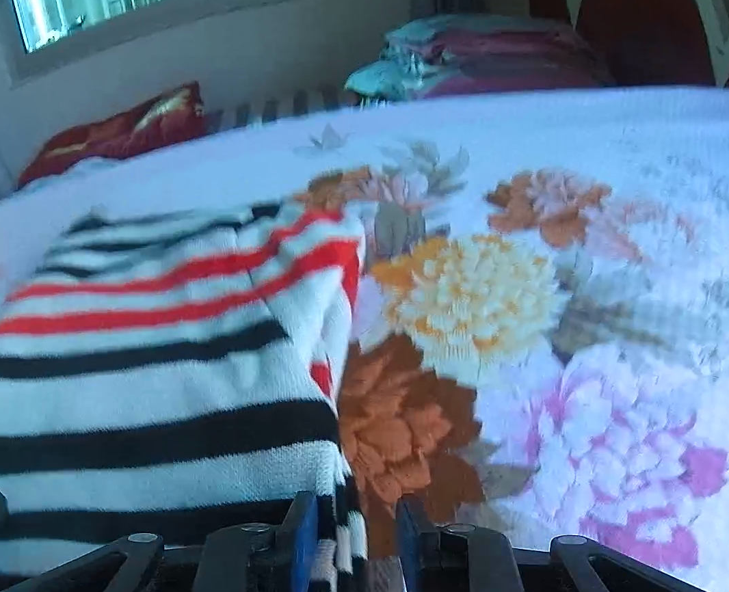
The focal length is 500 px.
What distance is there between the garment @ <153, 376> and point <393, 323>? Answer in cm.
13.2 cm
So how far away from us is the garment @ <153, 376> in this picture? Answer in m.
0.203 m
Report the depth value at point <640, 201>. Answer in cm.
35.7 cm
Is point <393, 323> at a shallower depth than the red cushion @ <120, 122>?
Yep
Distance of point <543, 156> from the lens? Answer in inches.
16.8 in
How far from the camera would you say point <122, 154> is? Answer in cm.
135.9 cm
